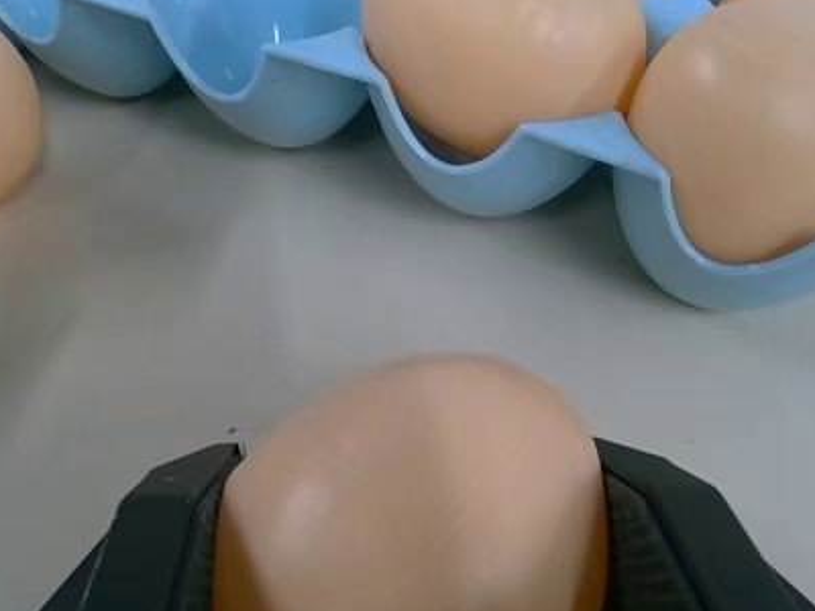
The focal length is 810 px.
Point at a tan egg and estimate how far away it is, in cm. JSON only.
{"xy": [412, 546], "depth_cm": 7.5}
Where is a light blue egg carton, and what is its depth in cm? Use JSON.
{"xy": [235, 7], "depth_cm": 18.4}
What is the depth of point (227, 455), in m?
0.094
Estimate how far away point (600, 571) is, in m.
0.084
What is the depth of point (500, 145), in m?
0.147
